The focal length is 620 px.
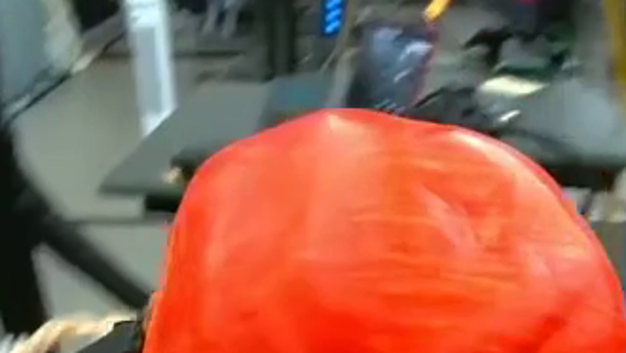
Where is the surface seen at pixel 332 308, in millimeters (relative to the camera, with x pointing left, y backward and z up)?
(-2, -69, -15)

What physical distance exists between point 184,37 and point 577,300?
13.516ft

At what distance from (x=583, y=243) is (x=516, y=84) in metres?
1.12

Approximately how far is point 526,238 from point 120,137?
12.318 ft

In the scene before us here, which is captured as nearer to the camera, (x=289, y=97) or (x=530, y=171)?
(x=530, y=171)

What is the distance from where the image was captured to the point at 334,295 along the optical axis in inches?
2.73

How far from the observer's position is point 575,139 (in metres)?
0.88

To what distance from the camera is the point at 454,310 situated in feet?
0.23

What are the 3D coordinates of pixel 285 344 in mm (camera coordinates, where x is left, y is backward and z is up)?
(3, -68, -19)

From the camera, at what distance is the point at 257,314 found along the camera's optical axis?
70 mm

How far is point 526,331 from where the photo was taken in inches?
2.78

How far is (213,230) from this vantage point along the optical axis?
0.263 ft

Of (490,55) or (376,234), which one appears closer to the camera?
(376,234)

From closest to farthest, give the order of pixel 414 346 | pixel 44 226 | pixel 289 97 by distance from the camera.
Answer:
pixel 414 346 → pixel 44 226 → pixel 289 97

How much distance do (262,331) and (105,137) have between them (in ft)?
12.44

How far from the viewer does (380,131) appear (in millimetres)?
85

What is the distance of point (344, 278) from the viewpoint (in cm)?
7.0

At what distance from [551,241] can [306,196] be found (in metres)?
0.03

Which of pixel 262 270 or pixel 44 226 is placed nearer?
pixel 262 270

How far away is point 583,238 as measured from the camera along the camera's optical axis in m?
0.08

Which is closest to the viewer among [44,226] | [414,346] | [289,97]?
[414,346]

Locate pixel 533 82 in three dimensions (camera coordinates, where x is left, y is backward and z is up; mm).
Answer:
(-396, -1148, 166)

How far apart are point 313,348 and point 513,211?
0.03 metres
